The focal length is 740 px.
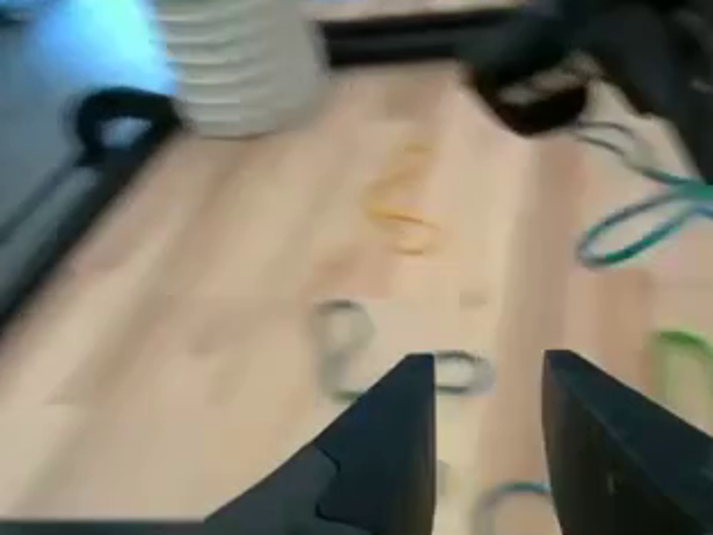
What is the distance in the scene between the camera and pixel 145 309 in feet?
1.604

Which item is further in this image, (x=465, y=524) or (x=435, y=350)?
(x=435, y=350)

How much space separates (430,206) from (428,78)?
7.92 inches

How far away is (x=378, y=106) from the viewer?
641mm

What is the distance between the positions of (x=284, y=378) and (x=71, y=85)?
3.063 meters

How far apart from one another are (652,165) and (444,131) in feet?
0.550

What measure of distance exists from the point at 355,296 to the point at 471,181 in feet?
0.435

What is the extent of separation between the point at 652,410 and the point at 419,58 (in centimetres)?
65.1

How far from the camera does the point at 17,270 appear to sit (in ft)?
1.729

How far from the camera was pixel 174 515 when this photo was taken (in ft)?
1.178

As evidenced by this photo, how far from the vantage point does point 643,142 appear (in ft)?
1.672

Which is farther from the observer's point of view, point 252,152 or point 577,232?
point 252,152

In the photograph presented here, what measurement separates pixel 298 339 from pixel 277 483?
14.37 inches

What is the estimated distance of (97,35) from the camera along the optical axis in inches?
141.04

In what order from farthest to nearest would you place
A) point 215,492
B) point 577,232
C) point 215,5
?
point 215,5 > point 577,232 > point 215,492

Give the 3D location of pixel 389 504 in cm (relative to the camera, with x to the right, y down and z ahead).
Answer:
(0.3, 2.0, 6.4)

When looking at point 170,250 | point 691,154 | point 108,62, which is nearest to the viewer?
point 691,154

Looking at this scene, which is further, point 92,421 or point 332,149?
point 332,149

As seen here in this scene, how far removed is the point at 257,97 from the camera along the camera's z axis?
62.4 cm

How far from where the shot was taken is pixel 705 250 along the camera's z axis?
1.353 feet

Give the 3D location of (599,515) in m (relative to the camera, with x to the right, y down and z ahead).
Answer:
(0.027, 0.027, 0.079)

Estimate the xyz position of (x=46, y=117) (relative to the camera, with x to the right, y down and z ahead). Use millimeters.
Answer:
(-1174, -574, 2936)

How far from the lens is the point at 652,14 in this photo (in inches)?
10.41
